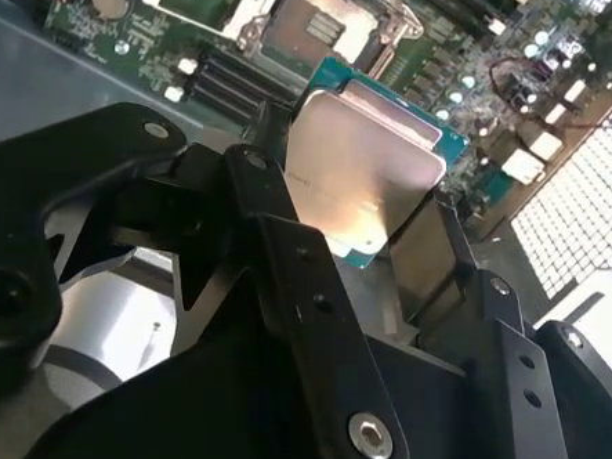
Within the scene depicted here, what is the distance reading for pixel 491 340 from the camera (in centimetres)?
9.2

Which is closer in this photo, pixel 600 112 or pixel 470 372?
pixel 470 372

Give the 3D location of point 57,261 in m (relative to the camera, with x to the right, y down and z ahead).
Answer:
(-0.039, 0.005, 0.087)

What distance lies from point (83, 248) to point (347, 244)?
0.254 feet

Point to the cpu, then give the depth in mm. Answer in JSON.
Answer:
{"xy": [357, 169], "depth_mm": 142}

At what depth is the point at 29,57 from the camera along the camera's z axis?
32.7 centimetres

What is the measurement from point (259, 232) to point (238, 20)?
0.255 meters

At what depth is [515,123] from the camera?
0.344 m

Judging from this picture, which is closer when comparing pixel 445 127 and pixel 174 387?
pixel 174 387

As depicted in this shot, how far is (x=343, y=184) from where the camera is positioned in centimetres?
14.4

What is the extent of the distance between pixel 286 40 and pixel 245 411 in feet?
0.939

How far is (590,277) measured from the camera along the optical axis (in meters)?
0.253

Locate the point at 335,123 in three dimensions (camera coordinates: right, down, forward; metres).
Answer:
(0.007, -0.026, 0.134)

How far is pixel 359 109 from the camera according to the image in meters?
0.131

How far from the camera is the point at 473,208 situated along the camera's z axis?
14.58 inches

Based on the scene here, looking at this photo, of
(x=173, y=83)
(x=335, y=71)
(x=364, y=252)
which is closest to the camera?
(x=335, y=71)

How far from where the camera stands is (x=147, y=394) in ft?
0.219

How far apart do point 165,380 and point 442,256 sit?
0.262 ft
